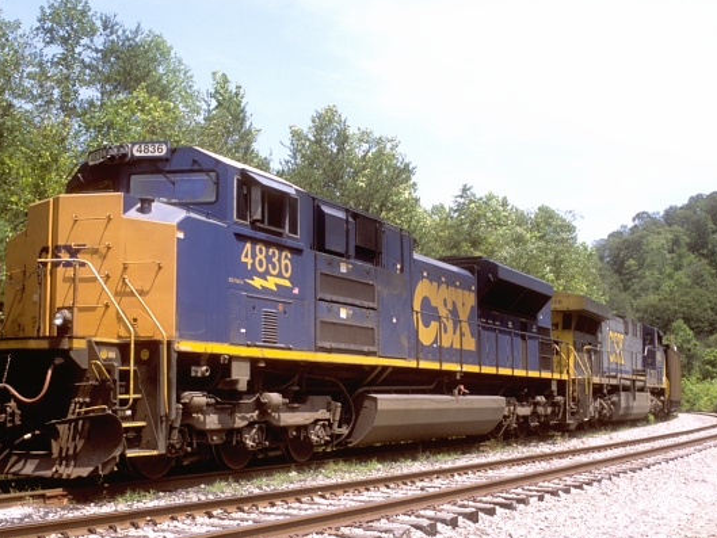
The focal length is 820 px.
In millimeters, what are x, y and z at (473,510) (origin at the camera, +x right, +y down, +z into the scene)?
(1028, 2153, 7259)

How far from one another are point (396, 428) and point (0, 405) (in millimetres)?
5806

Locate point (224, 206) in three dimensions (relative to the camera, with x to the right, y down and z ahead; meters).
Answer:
(-1.48, -0.69, 9.05)

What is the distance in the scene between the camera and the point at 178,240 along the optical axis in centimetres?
830

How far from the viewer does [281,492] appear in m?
7.86

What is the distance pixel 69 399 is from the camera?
25.4 ft

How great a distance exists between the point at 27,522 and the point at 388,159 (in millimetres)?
27615

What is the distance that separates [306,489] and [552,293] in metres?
11.4

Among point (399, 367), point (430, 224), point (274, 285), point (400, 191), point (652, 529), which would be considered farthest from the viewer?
point (430, 224)

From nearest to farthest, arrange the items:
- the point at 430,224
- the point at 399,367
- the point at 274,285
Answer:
the point at 274,285
the point at 399,367
the point at 430,224

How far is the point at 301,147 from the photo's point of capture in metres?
34.9

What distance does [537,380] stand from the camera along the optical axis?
1715 cm

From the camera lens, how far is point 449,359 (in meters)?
13.8

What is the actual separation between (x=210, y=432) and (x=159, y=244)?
7.06 ft

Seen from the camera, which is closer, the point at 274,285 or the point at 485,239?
the point at 274,285

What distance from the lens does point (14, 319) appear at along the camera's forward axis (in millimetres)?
8785

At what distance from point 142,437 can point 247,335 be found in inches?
73.4

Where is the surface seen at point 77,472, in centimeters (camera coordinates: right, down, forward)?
(-250, 181, 724)

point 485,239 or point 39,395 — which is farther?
point 485,239

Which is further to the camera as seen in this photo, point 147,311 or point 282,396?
point 282,396

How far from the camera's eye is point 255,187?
9403 mm

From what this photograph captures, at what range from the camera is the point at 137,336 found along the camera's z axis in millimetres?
8108

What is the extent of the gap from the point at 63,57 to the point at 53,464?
34.1 metres
